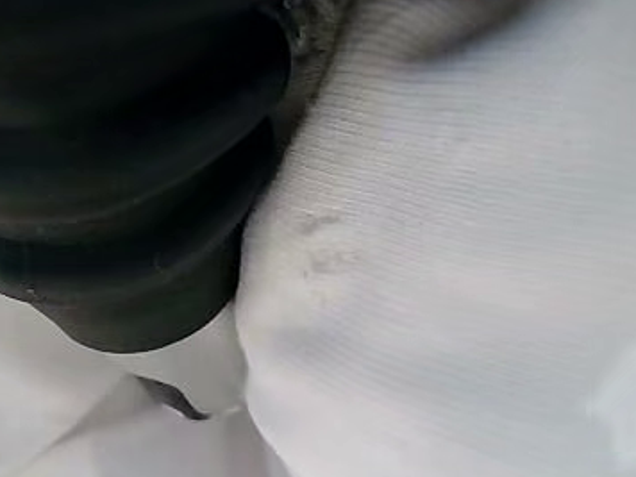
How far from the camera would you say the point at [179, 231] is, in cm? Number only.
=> 6.5
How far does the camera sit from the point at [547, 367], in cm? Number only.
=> 6.0
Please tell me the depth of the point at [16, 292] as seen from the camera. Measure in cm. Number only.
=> 6.4
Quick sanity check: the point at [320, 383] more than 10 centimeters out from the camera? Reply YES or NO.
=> NO
